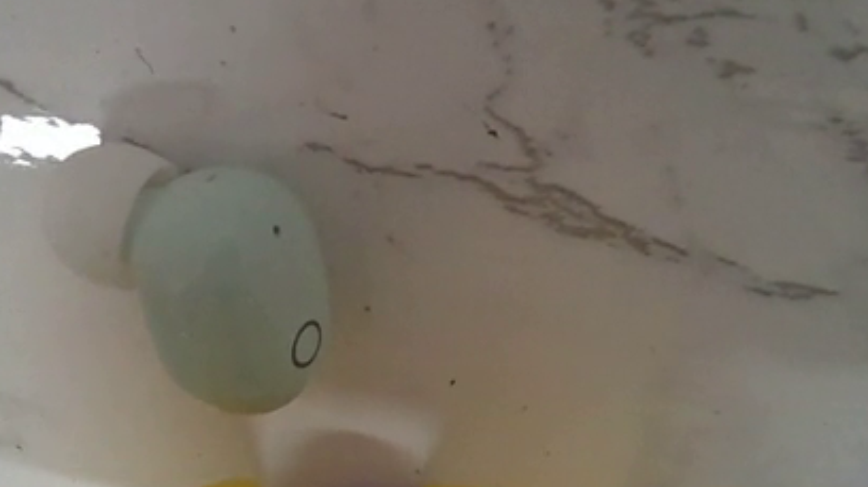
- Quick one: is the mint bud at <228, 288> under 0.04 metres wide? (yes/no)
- Yes
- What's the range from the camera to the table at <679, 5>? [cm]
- 6 centimetres
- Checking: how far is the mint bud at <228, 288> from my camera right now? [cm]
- 6 centimetres
